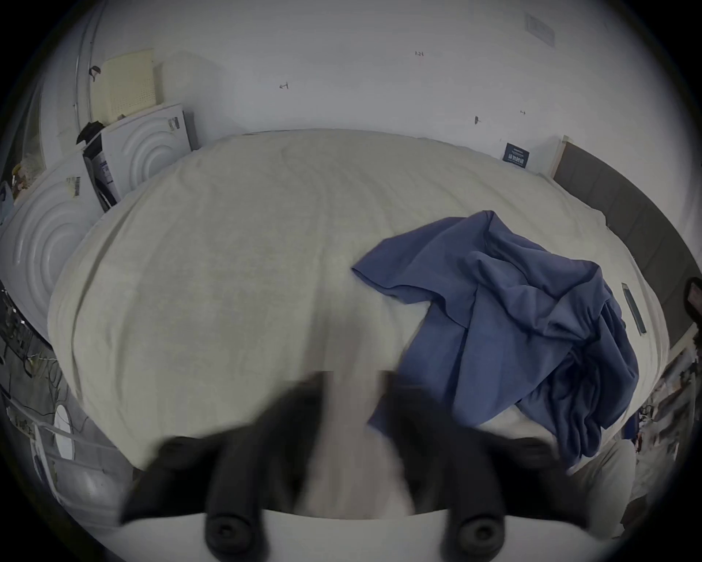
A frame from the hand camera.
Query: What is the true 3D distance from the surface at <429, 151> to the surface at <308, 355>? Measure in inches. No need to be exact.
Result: 29 inches
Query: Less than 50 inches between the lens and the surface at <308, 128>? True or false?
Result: true
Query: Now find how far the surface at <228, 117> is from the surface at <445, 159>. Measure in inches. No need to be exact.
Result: 46 inches
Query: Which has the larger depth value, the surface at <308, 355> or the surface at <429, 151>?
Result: the surface at <429, 151>
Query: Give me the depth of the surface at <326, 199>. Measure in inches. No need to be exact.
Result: 12 inches
